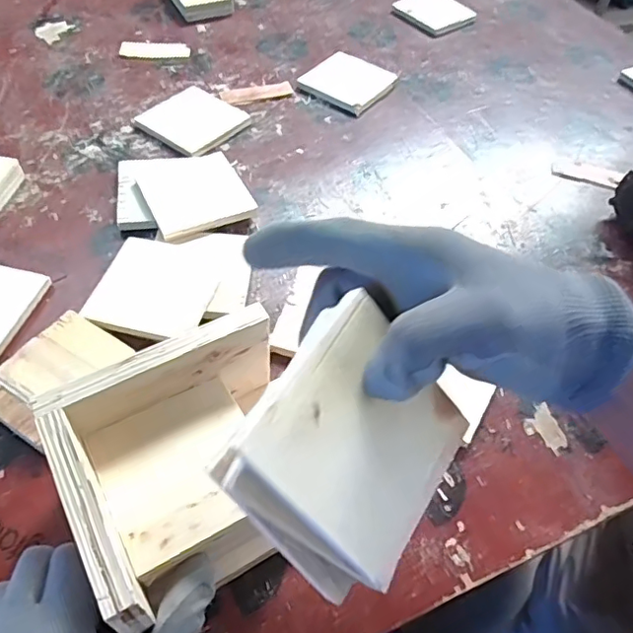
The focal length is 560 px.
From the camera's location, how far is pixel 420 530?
36.5 centimetres

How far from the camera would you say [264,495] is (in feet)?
0.717

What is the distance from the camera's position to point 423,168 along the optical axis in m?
0.592

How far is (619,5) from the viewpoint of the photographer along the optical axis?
2037 mm

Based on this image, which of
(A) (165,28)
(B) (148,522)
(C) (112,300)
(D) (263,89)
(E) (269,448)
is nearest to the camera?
(E) (269,448)

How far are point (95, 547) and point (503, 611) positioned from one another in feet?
2.826

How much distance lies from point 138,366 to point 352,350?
0.147 meters

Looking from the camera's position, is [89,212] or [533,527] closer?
[533,527]

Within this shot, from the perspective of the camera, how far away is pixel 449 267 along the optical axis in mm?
238

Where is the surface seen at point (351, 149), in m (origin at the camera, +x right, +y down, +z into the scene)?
(0.038, -0.182, 0.607)

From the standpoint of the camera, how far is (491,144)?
2.051 feet

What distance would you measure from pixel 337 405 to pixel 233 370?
0.146 meters

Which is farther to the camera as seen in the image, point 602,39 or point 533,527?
point 602,39

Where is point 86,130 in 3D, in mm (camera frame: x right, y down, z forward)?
(-247, -199, 596)

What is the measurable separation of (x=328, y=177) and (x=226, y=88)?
191mm

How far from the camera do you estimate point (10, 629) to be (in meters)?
0.261

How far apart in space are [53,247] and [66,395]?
236mm

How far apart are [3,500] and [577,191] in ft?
1.919

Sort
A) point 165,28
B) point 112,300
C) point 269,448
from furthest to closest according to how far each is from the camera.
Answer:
point 165,28
point 112,300
point 269,448

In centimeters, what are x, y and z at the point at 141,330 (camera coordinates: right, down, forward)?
(-13.6, 1.1, 43.2)

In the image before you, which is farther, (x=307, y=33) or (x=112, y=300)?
(x=307, y=33)

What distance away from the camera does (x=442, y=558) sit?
14.00 inches

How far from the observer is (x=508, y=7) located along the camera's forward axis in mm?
808
